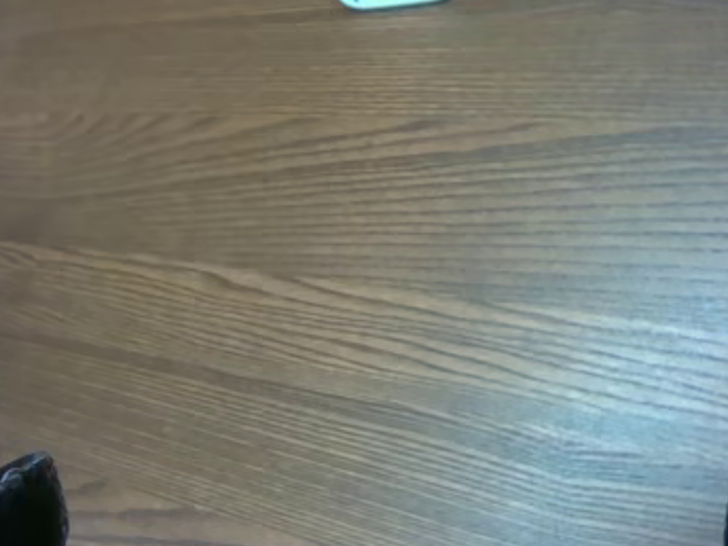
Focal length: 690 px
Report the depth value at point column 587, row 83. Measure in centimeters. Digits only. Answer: 42.9
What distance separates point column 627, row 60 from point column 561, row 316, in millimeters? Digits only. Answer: 169
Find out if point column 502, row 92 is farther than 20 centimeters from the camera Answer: yes
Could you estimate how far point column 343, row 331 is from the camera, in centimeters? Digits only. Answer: 45.5
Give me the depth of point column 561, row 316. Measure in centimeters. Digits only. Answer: 40.1
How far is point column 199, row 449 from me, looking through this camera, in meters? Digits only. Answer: 0.477
